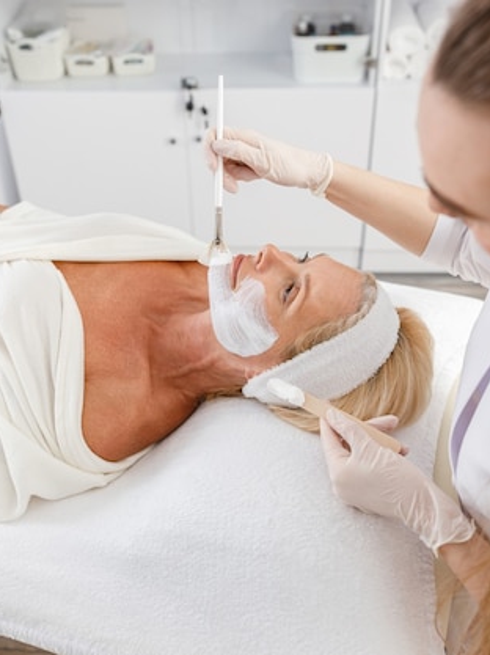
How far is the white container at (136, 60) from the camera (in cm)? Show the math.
Edge pixels: (110, 57), (155, 57)
Physical span ≈ 15.1 cm
Span in pixels = 155 − 110 = 45 px
Focal length ≈ 700 px
Depth = focal length × physical span ÷ span in pixels = 700 × 15.1 ÷ 45 = 234.9 cm
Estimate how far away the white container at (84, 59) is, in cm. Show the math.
Edge pixels: (64, 60), (110, 60)
Physical span ≈ 15.4 cm
Span in pixels = 110 − 64 = 46 px
Depth = focal length × physical span ÷ span in pixels = 700 × 15.4 ÷ 46 = 234.3 cm
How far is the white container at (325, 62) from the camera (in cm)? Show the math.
Edge pixels: (291, 59), (366, 58)
Physical span ≈ 23.3 cm
Span in pixels = √((366 − 291)² + (59 − 58)²) = 75 px
Depth = focal length × physical span ÷ span in pixels = 700 × 23.3 ÷ 75 = 217.5 cm
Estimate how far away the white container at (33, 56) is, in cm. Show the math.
Edge pixels: (5, 44), (69, 44)
Physical span ≈ 21.2 cm
Span in pixels = 69 − 5 = 64 px
Depth = focal length × physical span ÷ span in pixels = 700 × 21.2 ÷ 64 = 231.9 cm
